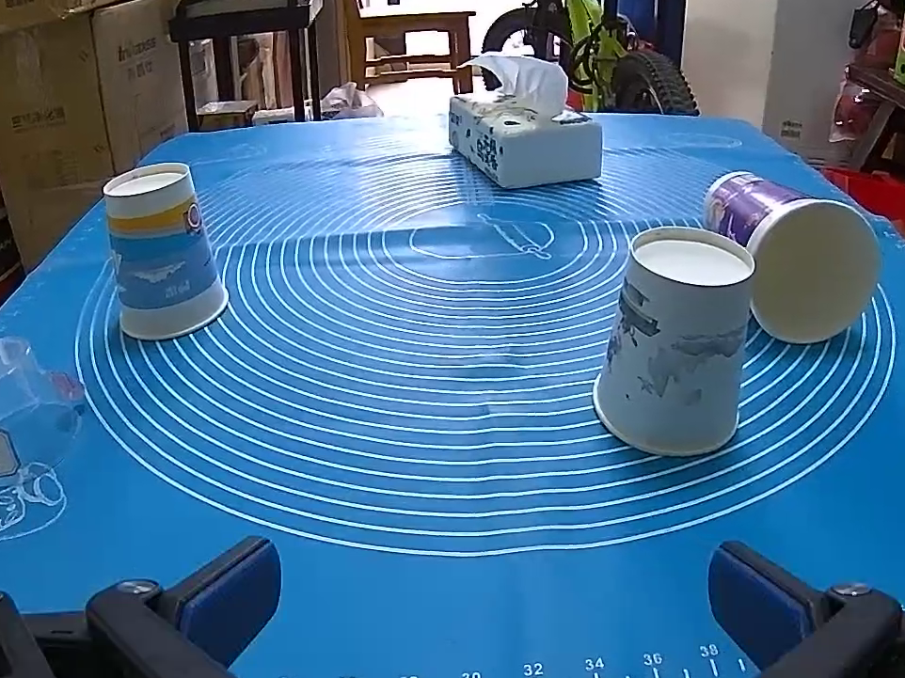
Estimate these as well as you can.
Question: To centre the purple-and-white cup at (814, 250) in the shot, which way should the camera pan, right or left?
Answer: Right

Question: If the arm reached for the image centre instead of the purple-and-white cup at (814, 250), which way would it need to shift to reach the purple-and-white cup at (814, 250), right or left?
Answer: Right

